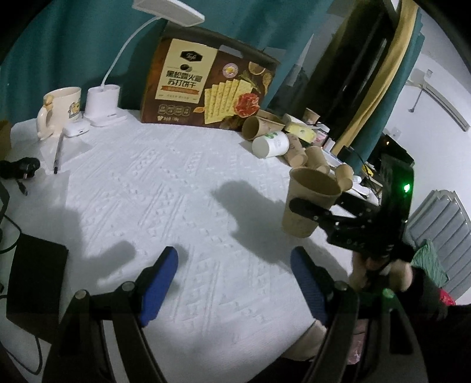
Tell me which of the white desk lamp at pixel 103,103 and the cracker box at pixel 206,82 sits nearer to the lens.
The white desk lamp
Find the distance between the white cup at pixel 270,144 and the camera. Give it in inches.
Around 16.4 in
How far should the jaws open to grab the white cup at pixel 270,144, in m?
Around 0.060 m
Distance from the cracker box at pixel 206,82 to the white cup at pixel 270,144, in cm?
Around 22.2 cm
